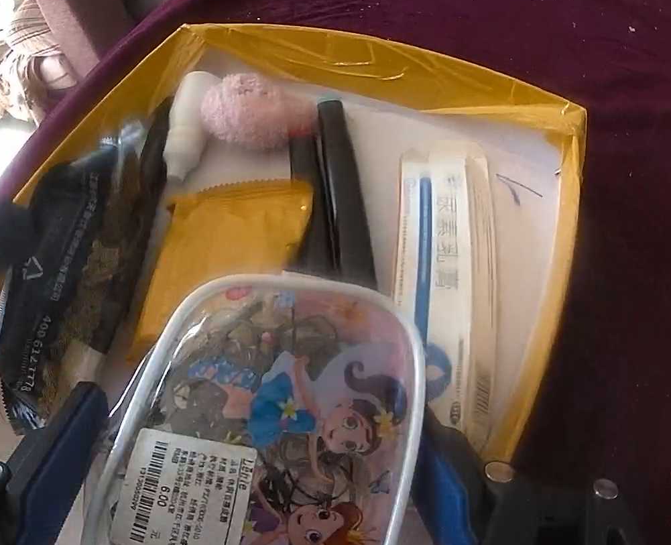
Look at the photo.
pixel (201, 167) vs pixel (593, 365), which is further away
Farther: pixel (201, 167)

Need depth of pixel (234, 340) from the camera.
About 3.9 inches from the camera.

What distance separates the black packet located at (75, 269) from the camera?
I'd estimate 5.2 inches.

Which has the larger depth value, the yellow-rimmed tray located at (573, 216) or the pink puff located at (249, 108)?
My answer is the pink puff.

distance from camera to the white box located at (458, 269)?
Depth: 5.5 inches.

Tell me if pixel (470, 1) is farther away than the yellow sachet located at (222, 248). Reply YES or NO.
YES

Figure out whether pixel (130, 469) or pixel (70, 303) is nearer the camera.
That's pixel (130, 469).

